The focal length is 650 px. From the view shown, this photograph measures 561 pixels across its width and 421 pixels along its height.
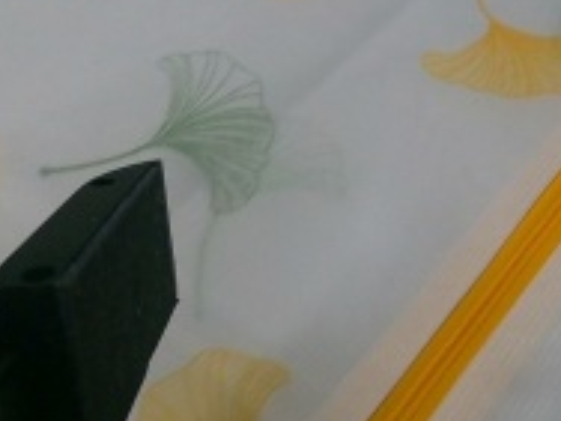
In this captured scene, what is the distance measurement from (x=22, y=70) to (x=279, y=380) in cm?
12.2

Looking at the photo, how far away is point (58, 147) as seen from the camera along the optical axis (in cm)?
18.0

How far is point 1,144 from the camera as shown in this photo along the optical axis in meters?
0.182

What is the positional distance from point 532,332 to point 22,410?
0.360ft

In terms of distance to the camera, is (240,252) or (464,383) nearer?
(464,383)

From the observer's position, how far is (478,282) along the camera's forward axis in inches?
5.92

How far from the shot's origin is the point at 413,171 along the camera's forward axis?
0.553 feet

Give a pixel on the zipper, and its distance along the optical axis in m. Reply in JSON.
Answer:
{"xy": [508, 300], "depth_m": 0.147}

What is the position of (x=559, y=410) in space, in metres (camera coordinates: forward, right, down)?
(0.133, 0.060, 0.043)

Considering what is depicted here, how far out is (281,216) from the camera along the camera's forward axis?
0.164 m

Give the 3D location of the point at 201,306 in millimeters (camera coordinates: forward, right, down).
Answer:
(152, -18, 22)

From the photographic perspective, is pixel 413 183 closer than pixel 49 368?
No

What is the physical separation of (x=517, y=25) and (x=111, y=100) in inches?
4.83

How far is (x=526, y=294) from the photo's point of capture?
5.82 inches

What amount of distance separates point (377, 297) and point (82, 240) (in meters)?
0.085

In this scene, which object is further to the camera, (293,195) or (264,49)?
(264,49)

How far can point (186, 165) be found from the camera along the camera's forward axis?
0.174 metres

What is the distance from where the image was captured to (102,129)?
182mm
